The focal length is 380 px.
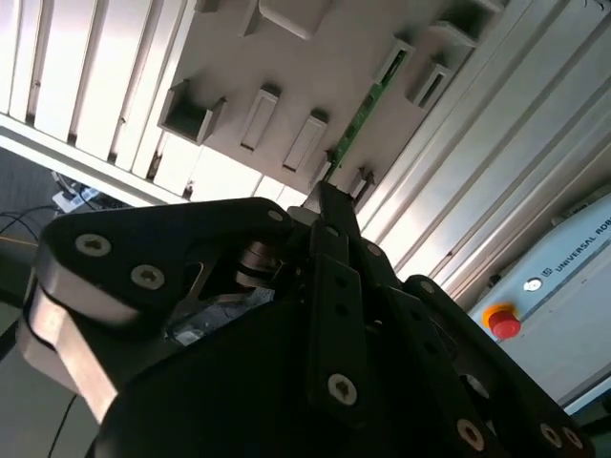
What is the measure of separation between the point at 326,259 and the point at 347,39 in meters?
0.255

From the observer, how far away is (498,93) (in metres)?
0.323

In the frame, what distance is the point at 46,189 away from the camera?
1.337m

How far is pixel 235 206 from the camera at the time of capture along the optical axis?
11.2 cm

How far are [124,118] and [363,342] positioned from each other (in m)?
0.354

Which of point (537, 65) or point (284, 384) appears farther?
point (537, 65)

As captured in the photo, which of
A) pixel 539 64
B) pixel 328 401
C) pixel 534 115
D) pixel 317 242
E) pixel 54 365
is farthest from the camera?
pixel 534 115

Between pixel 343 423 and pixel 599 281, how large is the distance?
1.429ft

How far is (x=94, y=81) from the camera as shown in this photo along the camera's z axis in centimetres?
33.4

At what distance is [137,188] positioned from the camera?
385 mm

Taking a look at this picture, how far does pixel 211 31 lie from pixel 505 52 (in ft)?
0.787

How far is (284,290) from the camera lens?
0.116 meters

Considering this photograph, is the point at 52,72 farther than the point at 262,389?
Yes

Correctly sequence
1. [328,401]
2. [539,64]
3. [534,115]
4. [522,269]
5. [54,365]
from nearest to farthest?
1. [328,401]
2. [54,365]
3. [539,64]
4. [534,115]
5. [522,269]

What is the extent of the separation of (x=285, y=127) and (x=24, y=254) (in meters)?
1.557

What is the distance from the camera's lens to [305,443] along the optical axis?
0.062 m

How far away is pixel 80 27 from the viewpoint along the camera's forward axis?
0.311 meters

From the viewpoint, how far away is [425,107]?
30.4cm

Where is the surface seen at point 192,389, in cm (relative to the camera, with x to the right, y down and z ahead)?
(-1.8, 2.7, 6.2)

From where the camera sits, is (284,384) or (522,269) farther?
(522,269)

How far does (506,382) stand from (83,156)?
400mm

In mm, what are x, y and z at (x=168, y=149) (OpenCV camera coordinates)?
(-130, -74, 363)

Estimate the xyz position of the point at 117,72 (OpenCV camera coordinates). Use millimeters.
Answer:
(-164, -135, 329)
